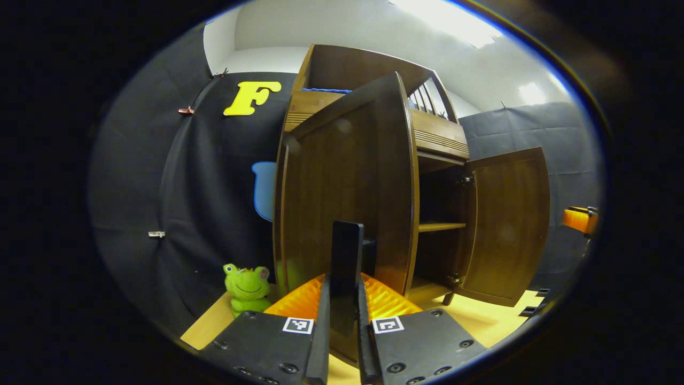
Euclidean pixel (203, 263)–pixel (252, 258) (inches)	11
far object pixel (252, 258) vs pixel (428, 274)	pixel (252, 258)
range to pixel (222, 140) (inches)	26
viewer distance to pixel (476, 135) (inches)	39
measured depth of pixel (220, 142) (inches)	26
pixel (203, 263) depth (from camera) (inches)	23
